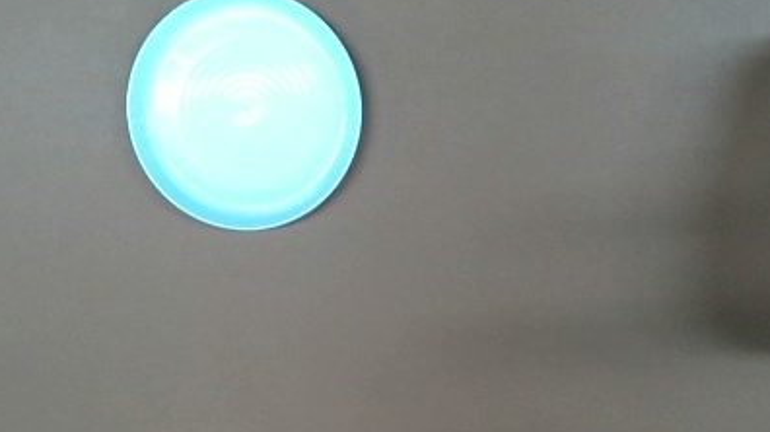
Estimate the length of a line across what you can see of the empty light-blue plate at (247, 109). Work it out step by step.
Real size ≈ 18.5 cm
Edges: (127, 108), (362, 108)
Size in pixels = 362 − 127 = 235 px
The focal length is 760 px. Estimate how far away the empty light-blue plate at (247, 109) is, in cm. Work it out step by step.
Depth = focal length × real size / size in pixels = 760 × 18.5 / 235 = 59.8 cm
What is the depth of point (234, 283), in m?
0.634
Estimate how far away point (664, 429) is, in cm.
64.9
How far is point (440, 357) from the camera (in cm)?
64.2
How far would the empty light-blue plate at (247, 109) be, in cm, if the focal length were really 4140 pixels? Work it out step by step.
Depth = focal length × real size / size in pixels = 4140 × 18.5 / 235 = 325.9 cm
